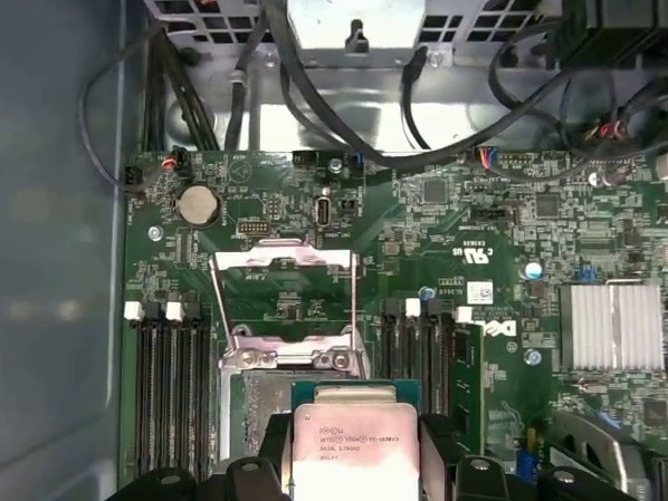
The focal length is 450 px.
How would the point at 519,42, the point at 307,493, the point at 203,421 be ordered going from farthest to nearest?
the point at 519,42 > the point at 203,421 > the point at 307,493

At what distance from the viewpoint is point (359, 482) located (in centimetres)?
15.0

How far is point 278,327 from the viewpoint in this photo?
8.95 inches

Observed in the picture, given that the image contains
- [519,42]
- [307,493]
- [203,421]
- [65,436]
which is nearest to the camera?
[307,493]

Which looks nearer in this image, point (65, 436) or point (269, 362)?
point (65, 436)

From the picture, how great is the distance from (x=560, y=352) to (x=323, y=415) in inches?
5.51

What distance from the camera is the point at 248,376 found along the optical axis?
22.1 centimetres

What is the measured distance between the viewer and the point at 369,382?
16.0 cm

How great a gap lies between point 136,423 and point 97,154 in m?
0.135

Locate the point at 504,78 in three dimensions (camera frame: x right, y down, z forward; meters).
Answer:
(0.096, -0.097, 0.253)

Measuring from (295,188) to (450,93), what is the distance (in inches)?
4.10

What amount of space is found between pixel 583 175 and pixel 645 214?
3.7 cm

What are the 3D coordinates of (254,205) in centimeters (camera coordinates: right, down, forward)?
(-4.2, -2.3, 23.4)

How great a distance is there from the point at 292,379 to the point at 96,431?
9.6 cm

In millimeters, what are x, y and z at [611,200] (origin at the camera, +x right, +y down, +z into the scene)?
(145, -26, 232)

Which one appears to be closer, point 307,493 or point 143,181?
point 307,493

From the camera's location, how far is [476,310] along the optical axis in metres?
0.227

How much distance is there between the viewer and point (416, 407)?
6.19 inches

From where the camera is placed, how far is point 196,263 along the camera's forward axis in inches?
9.09

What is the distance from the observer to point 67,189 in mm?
187

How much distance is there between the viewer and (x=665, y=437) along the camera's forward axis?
0.723 ft

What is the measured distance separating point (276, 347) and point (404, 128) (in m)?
0.138
